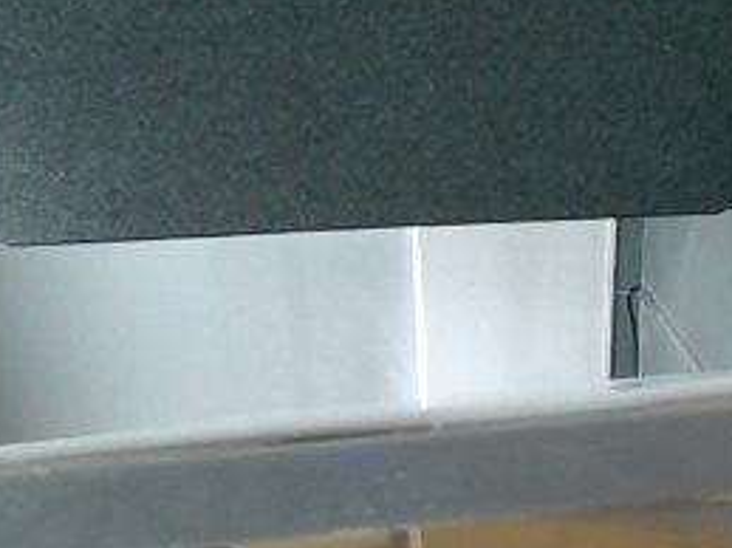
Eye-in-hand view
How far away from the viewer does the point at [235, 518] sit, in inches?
4.6 inches, roughly.
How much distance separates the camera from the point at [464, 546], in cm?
The camera is 21.3 centimetres from the point at [464, 546].
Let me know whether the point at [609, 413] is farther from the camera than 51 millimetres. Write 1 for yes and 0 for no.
1
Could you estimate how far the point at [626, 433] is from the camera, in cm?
Around 11.5 centimetres.
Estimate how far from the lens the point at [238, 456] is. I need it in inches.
Somewhere near 4.6 inches.
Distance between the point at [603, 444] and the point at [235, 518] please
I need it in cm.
Around 4.0 centimetres.
